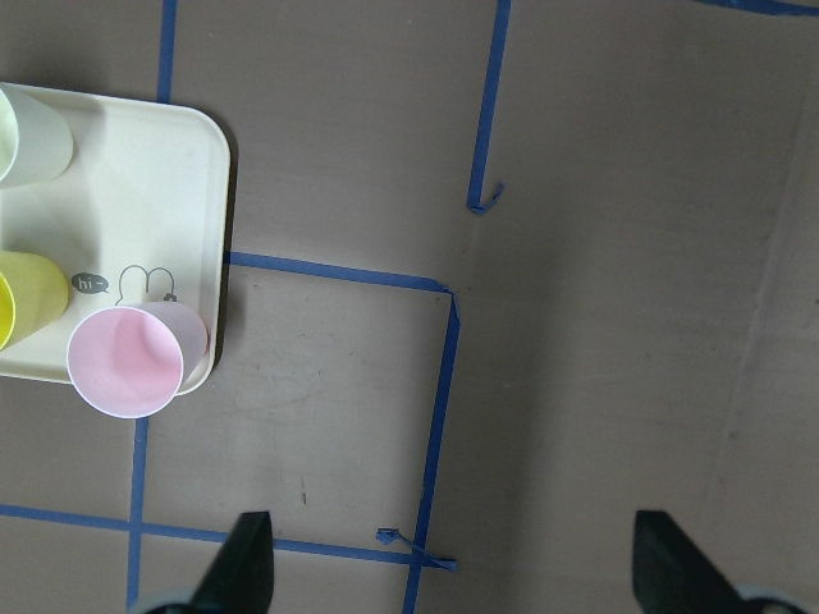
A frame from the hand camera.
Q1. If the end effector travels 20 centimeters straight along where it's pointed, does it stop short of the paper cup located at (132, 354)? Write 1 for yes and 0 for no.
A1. 1

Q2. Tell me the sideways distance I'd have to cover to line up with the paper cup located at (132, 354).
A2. left: 228 millimeters

